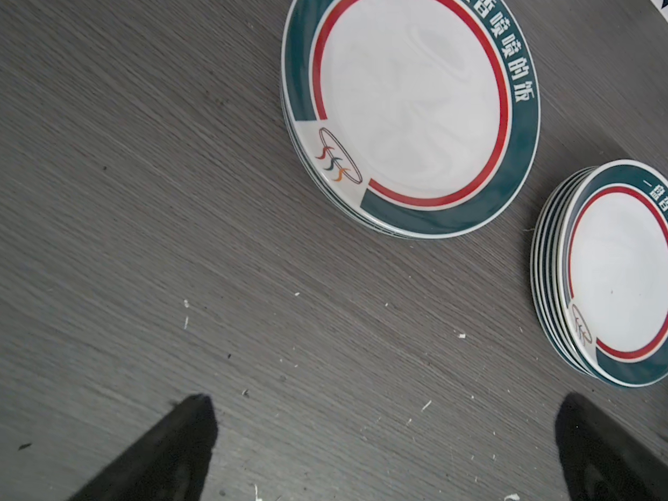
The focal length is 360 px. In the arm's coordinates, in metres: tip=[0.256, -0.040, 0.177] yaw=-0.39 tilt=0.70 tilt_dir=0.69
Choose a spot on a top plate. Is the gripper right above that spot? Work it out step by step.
Top plate: at (409, 83)
Where the gripper would land: (285, 324)
Error right in the image ≈ 0.080 m
Error up in the image ≈ 0.164 m
Image right, in the arm's axes = (cos(yaw), sin(yaw)) = (cos(-0.39), sin(-0.39)) = (0.925, -0.380)
Image up, in the arm's axes = (-sin(yaw), cos(yaw)) = (0.380, 0.925)
Move = error right × image right + error up × image up = 0.080 × (0.925, -0.380) + 0.164 × (0.380, 0.925) = (0.136, 0.121) m
Target = tip + move = (0.256, -0.040) + (0.136, 0.121) = (0.392, 0.081) m
Length of the move = √(0.136² + 0.121²) = 0.182 m
Lined up (within 0.02 m)? 0.182 ≥ 0.02, so no
